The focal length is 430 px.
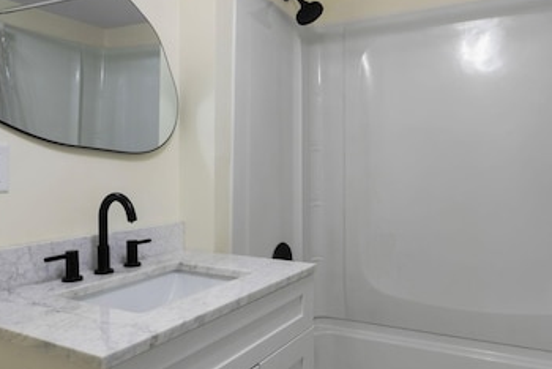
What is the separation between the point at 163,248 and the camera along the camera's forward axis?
1659mm

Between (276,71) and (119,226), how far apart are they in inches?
43.2

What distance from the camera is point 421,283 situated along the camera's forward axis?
2.18 meters

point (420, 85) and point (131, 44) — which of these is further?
point (420, 85)

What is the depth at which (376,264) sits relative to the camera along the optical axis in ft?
7.54

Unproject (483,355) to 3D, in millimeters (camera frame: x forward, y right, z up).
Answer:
(1976, 960, -790)

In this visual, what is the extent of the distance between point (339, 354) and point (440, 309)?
0.56 meters

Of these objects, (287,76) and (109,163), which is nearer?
(109,163)

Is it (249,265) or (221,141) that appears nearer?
(249,265)

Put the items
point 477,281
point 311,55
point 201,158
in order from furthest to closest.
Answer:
point 311,55
point 477,281
point 201,158

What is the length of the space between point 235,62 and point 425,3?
3.58ft

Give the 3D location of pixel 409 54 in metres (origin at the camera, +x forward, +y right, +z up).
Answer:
(2.22, 0.69, 0.67)

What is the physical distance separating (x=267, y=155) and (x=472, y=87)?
104cm

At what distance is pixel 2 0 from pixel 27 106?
287 mm

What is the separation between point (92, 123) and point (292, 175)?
45.5 inches

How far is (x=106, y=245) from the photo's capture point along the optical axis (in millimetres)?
1340

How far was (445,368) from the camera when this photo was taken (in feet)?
6.63

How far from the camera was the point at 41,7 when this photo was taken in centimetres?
130

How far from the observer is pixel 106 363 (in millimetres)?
728

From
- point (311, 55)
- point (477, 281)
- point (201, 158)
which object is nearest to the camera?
point (201, 158)

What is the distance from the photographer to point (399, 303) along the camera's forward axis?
7.29 feet

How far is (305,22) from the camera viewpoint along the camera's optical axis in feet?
6.74

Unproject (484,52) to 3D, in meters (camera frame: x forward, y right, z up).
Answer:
(2.05, 1.00, 0.63)
